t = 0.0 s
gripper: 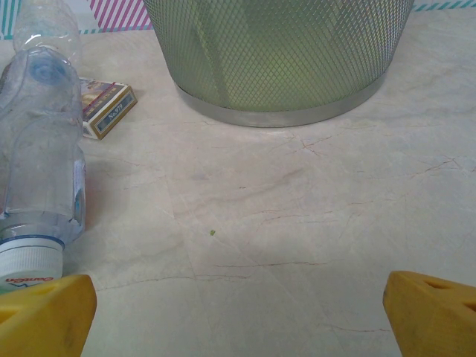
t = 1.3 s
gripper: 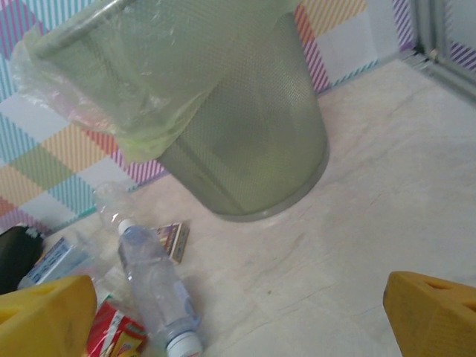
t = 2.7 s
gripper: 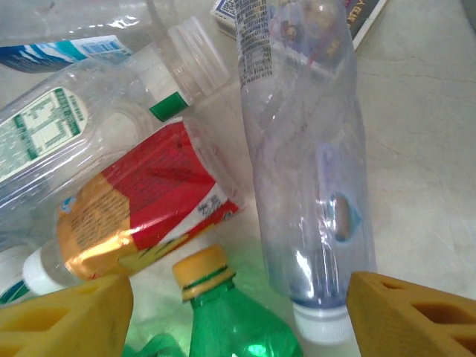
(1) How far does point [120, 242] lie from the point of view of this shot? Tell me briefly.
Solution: Point [120, 242] sits about 13.9cm away.
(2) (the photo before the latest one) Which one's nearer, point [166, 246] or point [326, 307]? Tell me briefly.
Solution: Point [326, 307] is closer to the camera.
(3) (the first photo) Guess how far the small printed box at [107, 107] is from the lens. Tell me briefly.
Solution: 25.8cm from the camera.
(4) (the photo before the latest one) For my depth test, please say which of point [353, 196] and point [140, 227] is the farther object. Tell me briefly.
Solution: Point [140, 227] is the more distant one.
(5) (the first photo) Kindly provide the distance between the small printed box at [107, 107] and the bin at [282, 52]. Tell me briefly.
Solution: Looks like 16.2cm.
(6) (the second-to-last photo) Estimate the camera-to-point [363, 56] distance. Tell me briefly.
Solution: Depth: 49.9cm.
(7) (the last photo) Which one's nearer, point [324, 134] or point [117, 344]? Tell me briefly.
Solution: Point [117, 344], it seems.
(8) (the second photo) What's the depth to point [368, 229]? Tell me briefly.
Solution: Roughly 30.7cm.
